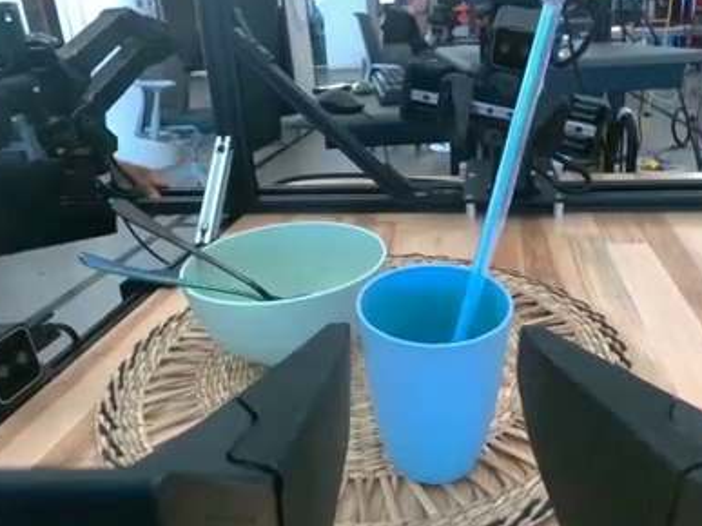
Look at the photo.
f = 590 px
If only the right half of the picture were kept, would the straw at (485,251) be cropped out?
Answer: no
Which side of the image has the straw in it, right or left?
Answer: right
